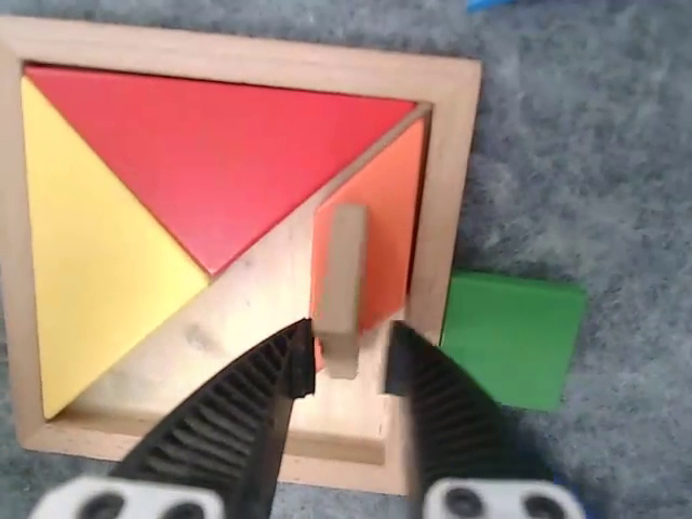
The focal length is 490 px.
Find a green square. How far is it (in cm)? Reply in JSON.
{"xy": [514, 338], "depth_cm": 12.9}
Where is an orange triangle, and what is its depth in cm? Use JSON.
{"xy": [389, 207], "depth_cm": 12.3}
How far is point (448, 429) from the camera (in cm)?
8.9
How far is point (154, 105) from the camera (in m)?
0.12
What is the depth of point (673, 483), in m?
0.15
